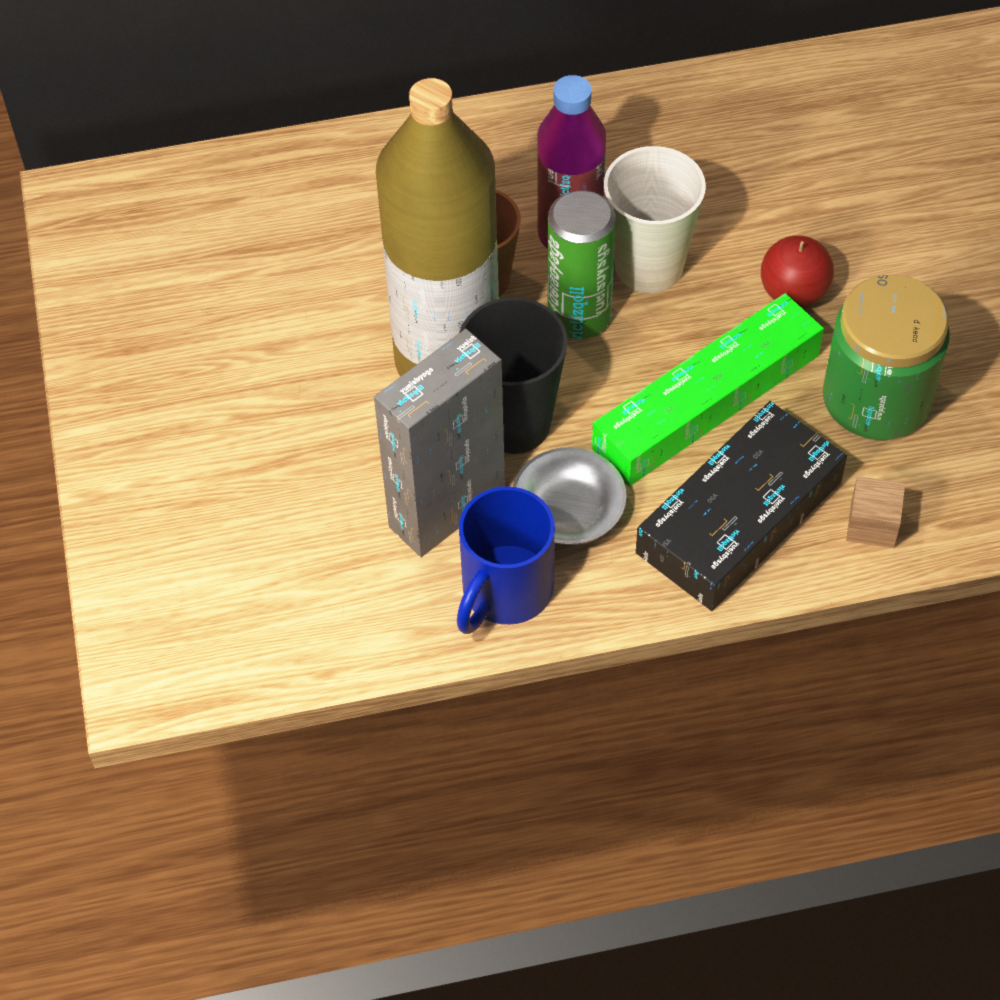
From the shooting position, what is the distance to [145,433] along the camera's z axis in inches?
67.87

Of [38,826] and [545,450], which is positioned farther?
[38,826]

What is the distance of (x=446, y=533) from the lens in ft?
5.445

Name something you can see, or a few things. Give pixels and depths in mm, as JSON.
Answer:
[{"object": "can", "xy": [581, 262], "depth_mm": 1676}, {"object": "mug", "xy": [505, 541], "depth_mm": 1651}]

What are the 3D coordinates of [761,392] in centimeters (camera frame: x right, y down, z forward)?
(21.3, -8.7, 172.9)

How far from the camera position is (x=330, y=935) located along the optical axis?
242.1 centimetres

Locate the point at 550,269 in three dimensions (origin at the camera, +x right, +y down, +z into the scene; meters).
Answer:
(0.041, -0.185, 1.710)

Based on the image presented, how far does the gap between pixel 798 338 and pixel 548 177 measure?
0.243m

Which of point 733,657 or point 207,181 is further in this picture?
point 733,657

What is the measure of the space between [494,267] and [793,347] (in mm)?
257

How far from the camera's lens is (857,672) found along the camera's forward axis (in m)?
2.590

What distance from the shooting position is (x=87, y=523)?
167.9 cm

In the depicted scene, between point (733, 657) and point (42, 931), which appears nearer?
point (42, 931)

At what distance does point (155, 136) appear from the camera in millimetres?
2040

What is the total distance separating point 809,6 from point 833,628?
0.848m

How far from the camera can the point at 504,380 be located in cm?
171.9

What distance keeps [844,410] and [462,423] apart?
0.330m

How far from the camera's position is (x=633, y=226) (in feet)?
5.602
